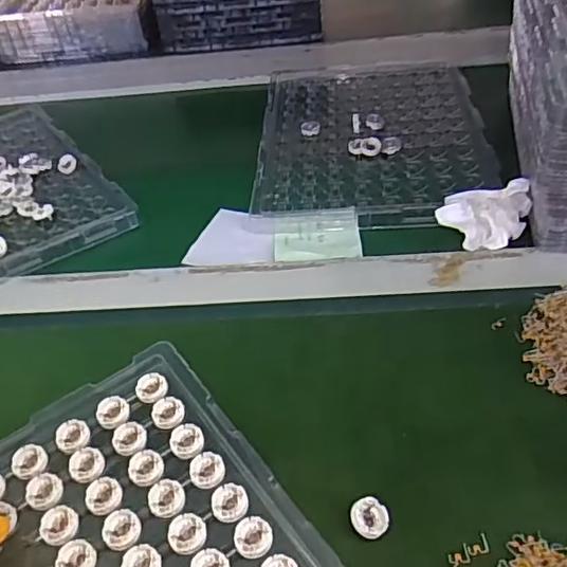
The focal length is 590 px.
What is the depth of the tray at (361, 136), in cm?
70.8
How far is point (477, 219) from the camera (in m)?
0.52
